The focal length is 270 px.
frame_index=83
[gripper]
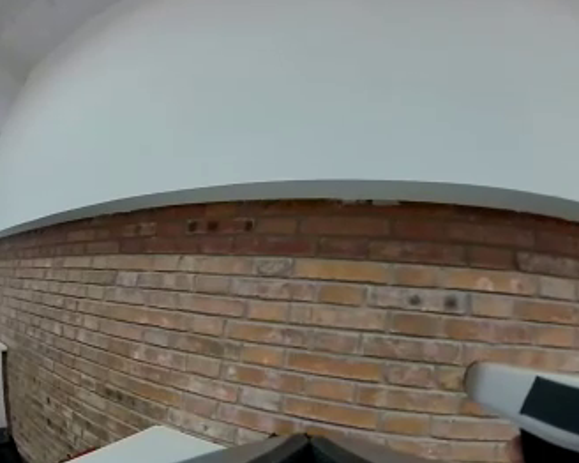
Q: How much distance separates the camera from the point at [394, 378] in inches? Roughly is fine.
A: 20 inches
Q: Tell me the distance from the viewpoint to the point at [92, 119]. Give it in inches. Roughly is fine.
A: 40 inches
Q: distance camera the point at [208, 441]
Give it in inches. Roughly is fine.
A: 23 inches
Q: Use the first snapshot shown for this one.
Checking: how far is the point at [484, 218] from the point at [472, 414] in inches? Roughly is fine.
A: 19 inches
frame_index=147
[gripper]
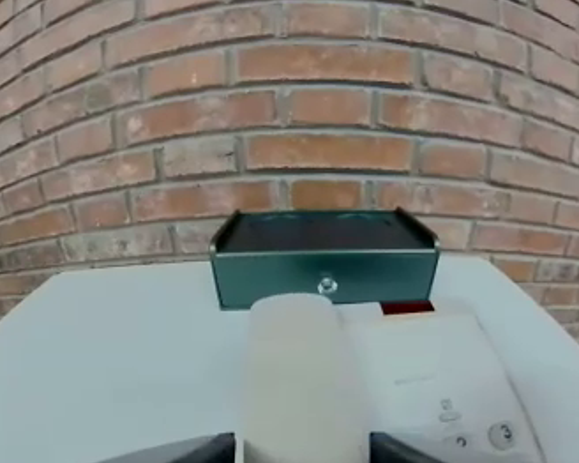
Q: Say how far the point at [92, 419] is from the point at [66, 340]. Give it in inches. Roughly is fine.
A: 6 inches
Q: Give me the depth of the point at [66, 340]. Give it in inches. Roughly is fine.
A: 10 inches
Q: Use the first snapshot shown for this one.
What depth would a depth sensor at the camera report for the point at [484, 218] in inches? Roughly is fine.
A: 23 inches
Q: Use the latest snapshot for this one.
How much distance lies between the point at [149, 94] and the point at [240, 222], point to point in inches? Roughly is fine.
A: 9 inches
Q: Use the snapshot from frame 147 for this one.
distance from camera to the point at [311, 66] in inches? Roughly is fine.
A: 13 inches
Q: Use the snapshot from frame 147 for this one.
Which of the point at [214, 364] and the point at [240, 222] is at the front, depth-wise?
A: the point at [214, 364]
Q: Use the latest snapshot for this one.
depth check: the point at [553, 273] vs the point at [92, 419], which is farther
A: the point at [553, 273]
